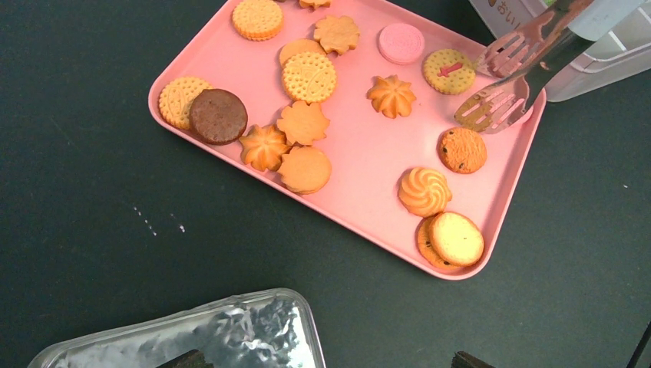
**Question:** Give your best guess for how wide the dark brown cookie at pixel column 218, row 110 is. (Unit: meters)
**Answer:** Approximately 0.043 m.

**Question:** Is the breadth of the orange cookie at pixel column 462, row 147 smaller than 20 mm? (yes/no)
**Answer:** No.

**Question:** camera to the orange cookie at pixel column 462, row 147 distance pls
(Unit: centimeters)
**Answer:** Approximately 28.1 cm.

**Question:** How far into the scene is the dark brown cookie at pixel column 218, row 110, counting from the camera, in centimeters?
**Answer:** Approximately 26.1 cm.

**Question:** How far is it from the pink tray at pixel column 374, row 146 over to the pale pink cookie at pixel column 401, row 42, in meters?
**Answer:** Approximately 0.112 m.

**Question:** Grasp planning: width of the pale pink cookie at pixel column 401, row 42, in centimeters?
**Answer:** Approximately 4.4 cm.

